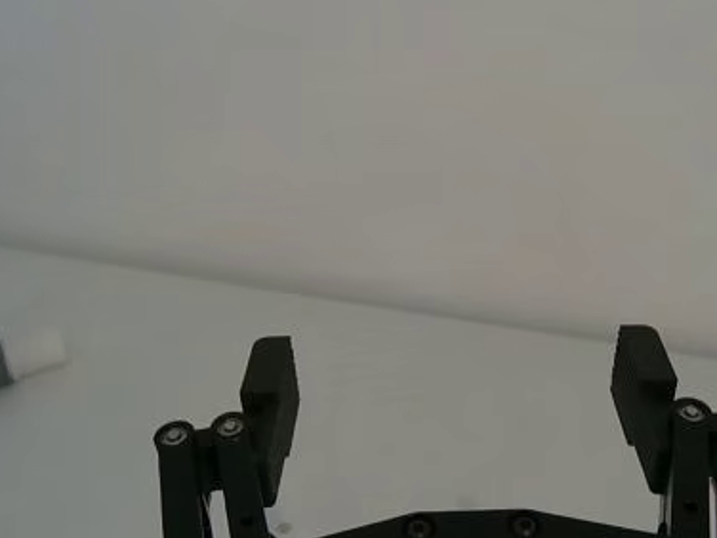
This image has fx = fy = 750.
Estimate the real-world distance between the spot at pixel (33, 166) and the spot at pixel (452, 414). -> approx. 13.1 in
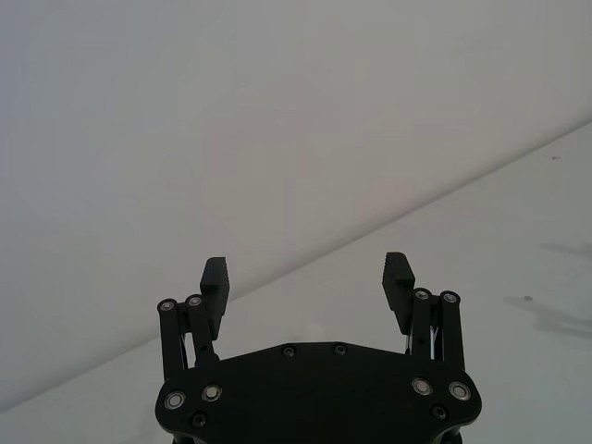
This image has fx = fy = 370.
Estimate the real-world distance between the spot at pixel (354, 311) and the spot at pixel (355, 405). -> approx. 10.7 in
